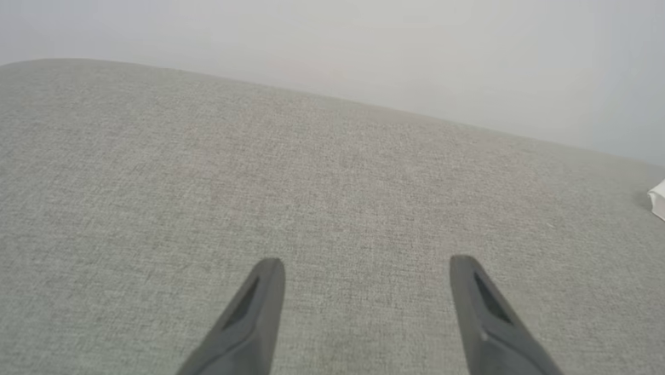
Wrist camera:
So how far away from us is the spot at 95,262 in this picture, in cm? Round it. I'd estimate 20 cm.
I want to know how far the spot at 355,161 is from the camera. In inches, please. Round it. Close to 11 in.
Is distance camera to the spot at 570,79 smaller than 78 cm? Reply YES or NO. YES
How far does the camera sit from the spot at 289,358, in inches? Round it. It's roughly 7 in from the lens.
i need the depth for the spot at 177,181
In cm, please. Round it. The depth is 25 cm.
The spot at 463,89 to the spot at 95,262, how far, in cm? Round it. roughly 49 cm
